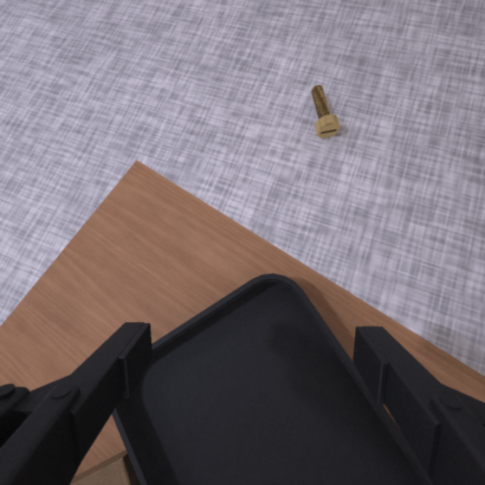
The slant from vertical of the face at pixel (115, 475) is 90 degrees.
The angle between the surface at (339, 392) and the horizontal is 0 degrees.
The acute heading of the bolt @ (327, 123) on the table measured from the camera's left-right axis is 81 degrees.
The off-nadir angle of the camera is 16 degrees.
